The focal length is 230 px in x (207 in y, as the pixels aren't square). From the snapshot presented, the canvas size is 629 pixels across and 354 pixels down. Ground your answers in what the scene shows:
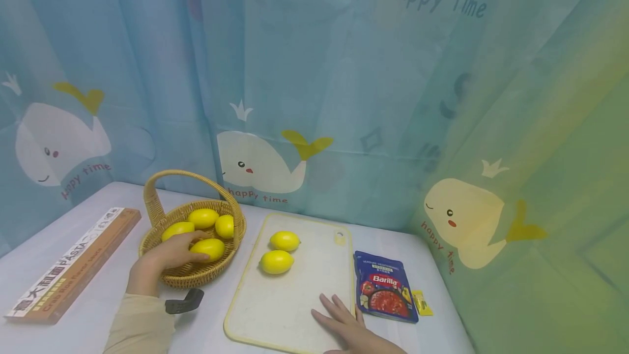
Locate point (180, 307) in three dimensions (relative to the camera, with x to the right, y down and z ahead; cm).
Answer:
(-20.3, 24.1, 38.7)

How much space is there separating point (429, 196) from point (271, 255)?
0.473m

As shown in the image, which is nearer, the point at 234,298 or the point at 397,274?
the point at 234,298

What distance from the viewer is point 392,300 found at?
20.69 inches

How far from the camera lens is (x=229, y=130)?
0.553m

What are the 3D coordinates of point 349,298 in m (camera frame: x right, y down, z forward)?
(0.105, 0.305, 0.527)

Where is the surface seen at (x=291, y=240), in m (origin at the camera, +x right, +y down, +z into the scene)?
(-0.028, 0.182, 0.597)

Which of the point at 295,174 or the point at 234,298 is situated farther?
the point at 295,174

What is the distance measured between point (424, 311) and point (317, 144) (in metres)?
0.488

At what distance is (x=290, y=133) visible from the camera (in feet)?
1.723

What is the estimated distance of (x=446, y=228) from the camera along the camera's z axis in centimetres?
63.5

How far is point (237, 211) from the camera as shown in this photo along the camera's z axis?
457mm

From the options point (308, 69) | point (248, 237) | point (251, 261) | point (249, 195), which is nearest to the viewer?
point (308, 69)

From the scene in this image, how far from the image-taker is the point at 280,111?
19.46 inches

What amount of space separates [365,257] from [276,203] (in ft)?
1.002

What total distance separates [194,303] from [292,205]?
0.384 m

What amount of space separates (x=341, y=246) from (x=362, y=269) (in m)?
0.086

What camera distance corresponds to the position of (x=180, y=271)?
1.694ft

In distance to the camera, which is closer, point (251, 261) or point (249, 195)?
point (251, 261)

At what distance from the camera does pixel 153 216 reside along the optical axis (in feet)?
1.706

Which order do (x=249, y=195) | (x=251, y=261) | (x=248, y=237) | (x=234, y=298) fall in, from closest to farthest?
(x=234, y=298)
(x=251, y=261)
(x=248, y=237)
(x=249, y=195)

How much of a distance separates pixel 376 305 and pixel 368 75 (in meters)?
0.537

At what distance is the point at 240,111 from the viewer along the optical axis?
0.509 m
